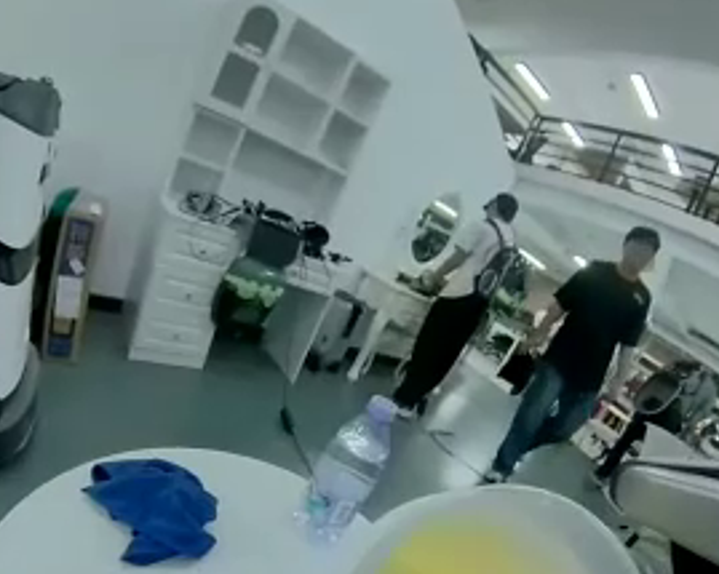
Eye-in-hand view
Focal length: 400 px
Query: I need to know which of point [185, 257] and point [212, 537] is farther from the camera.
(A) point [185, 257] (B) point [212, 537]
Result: (A)
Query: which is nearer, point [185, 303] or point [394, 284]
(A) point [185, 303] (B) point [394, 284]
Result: (A)
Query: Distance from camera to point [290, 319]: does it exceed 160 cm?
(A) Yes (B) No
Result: (A)
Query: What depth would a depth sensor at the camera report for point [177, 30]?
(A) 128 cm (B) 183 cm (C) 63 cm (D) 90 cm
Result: (B)
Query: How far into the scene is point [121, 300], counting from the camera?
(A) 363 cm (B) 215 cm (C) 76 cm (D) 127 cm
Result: (B)
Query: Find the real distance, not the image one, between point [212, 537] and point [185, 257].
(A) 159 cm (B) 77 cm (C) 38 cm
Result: (A)
